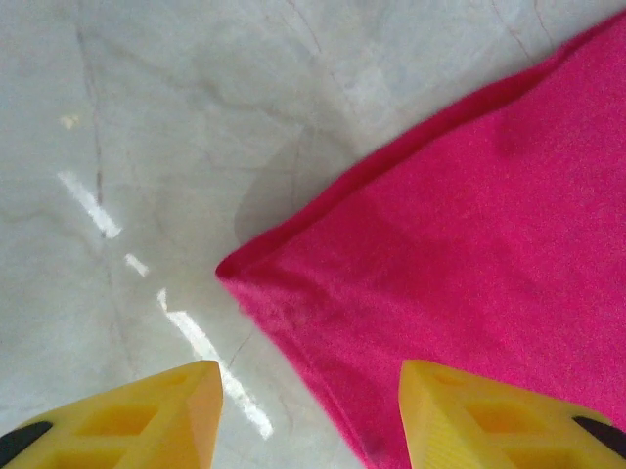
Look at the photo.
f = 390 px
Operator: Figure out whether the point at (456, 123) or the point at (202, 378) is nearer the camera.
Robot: The point at (202, 378).
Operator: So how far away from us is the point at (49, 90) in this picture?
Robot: Approximately 87 millimeters.
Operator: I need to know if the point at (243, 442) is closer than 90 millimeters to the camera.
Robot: No.
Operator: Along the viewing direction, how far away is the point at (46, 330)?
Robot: Approximately 107 millimeters.
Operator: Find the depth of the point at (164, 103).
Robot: Approximately 91 millimeters.
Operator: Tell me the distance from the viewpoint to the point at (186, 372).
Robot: Approximately 82 millimeters.
